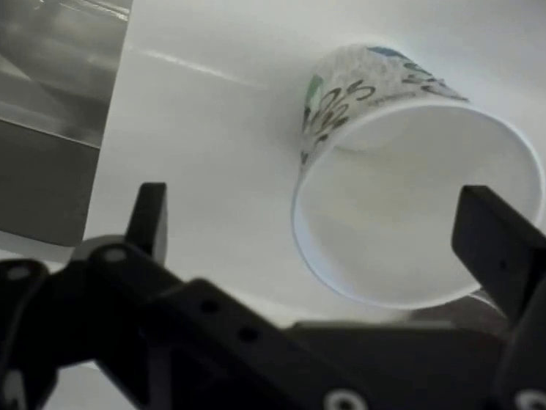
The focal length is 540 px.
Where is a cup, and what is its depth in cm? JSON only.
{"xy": [401, 141], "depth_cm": 30.1}
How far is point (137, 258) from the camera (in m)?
0.12
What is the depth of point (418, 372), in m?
0.09
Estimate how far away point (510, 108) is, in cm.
29.2
